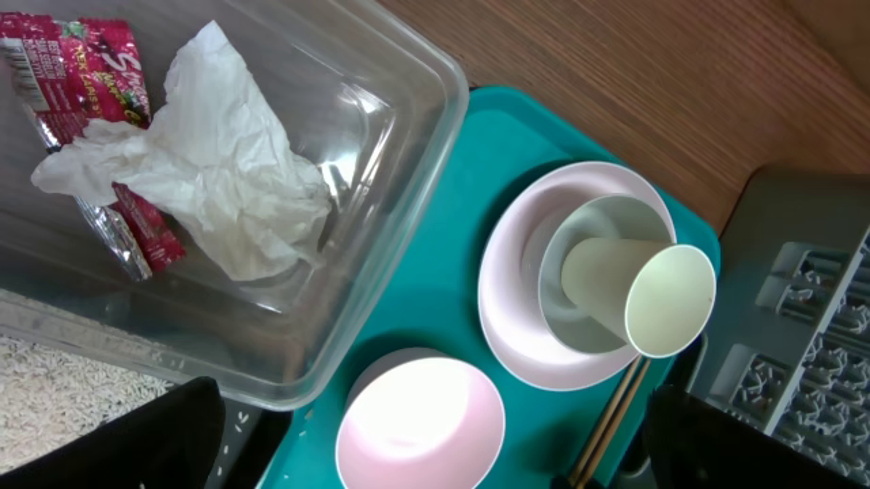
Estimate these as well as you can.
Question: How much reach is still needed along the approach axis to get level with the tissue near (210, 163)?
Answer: 16.4 cm

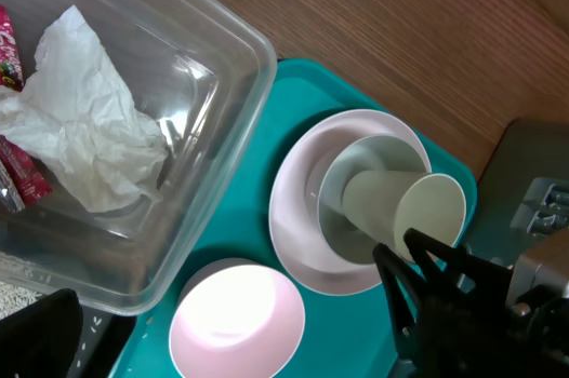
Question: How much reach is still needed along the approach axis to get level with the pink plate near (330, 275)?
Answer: 21.5 cm

